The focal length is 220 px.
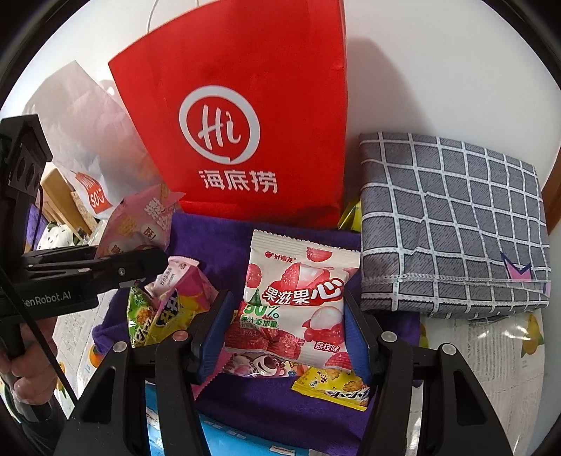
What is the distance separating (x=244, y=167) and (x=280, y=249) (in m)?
0.116

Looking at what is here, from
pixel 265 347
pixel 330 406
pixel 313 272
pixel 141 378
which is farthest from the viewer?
pixel 330 406

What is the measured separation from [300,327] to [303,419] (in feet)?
0.438

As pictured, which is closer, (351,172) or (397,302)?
(397,302)

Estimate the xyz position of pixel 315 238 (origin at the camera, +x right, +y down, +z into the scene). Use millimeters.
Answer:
(33, -1, 235)

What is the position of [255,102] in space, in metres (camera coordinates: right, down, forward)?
(-0.023, -0.107, 0.144)

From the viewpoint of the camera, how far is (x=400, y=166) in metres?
0.231

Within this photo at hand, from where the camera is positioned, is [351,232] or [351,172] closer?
[351,232]

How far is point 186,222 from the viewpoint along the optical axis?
0.907 ft

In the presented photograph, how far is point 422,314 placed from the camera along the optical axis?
188 millimetres

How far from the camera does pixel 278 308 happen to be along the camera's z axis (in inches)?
4.07

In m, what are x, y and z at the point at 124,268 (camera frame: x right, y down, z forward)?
(-0.097, 0.018, 0.103)

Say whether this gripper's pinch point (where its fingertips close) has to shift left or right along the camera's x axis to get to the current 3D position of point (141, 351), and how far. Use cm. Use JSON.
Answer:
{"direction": "left", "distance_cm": 5.9}

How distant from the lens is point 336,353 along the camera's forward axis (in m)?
0.090

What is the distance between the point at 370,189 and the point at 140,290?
27.2 cm

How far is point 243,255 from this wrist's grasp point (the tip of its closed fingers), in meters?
0.142

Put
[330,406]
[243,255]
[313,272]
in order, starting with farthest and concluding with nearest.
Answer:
[243,255]
[330,406]
[313,272]

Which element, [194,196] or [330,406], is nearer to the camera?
[330,406]

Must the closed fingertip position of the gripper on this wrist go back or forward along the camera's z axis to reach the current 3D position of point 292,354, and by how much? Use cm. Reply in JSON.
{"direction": "back", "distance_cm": 3.9}

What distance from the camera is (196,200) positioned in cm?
26.7

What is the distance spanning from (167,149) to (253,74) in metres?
0.135

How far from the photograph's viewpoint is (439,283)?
160 millimetres

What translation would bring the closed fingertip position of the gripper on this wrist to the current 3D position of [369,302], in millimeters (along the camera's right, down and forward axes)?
(74, 20, 45)

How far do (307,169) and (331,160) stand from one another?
0.025m

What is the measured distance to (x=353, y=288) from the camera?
207 mm

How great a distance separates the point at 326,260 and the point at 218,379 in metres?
0.163

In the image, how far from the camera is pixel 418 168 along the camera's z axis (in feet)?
0.739
